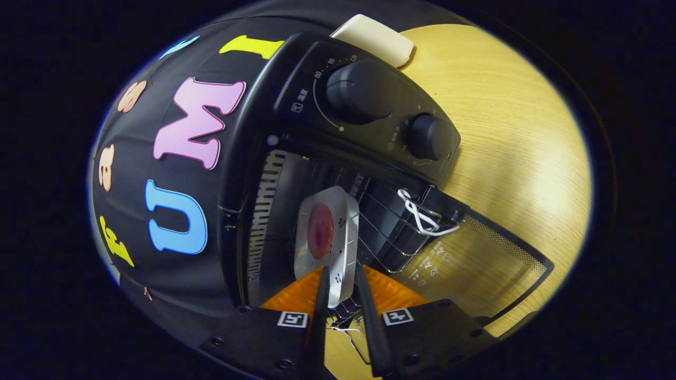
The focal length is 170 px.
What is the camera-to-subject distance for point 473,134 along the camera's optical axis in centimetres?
14.3

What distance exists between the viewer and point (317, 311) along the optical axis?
71 millimetres

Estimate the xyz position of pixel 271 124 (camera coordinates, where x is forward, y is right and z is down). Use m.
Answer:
(0.067, -0.032, -0.037)

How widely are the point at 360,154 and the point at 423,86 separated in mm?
253

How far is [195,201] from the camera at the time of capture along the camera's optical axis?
466 mm

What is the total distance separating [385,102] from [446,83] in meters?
0.22

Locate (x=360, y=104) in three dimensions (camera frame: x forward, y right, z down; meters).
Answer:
(0.068, 0.008, -0.048)

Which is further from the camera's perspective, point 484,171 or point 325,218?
point 325,218

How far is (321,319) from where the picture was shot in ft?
0.21

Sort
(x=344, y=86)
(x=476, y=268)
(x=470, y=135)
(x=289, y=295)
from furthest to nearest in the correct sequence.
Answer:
(x=470, y=135)
(x=476, y=268)
(x=289, y=295)
(x=344, y=86)

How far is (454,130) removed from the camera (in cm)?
12.2

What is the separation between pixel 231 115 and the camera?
442 millimetres

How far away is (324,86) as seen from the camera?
66 mm

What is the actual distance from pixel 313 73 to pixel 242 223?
9.6cm

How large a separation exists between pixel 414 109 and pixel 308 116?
0.07 metres

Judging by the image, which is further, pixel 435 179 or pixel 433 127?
pixel 435 179

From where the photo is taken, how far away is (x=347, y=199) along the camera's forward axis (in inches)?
6.77

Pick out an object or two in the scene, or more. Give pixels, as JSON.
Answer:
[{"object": "open toaster oven", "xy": [317, 174]}]
